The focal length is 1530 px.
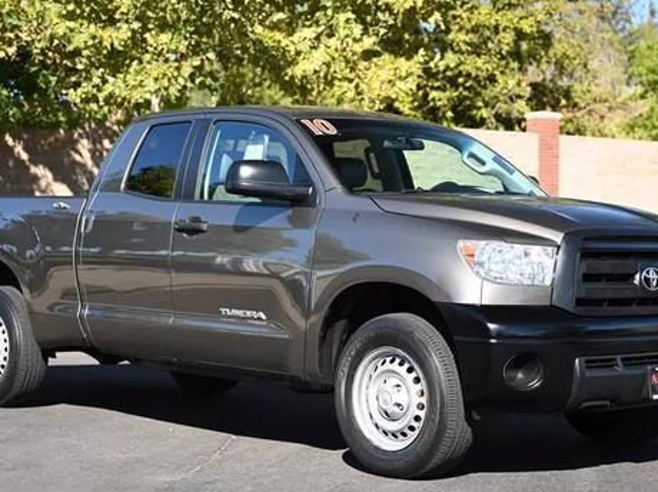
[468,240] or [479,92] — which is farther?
[479,92]

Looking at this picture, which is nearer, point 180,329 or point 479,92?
point 180,329

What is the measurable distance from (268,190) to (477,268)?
135 centimetres

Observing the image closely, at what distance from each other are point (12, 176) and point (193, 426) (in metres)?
11.8

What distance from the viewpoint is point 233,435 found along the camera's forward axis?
960 centimetres

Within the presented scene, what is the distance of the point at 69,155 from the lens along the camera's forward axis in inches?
854

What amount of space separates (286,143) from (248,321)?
1.07 meters

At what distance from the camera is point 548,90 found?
3473 centimetres

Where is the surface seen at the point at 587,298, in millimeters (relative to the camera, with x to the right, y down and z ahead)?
(1325, 268, 7839)

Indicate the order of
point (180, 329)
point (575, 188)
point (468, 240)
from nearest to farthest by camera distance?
1. point (468, 240)
2. point (180, 329)
3. point (575, 188)

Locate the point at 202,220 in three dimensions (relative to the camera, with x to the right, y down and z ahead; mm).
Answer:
(-755, -149, 9106)

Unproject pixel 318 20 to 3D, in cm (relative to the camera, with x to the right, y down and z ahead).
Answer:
(-15, -312, 2112)

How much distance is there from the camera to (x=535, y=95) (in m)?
34.8

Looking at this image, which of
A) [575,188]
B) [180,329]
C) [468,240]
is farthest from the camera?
[575,188]

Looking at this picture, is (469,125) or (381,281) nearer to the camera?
(381,281)

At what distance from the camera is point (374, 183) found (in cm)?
885

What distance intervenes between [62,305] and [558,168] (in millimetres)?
17549

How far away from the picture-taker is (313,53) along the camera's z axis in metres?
20.1

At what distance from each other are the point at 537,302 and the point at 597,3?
38672mm

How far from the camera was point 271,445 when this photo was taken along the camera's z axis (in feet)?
30.1

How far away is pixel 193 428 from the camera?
990 cm

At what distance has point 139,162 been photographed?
9863mm

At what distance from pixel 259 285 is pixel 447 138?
5.63ft
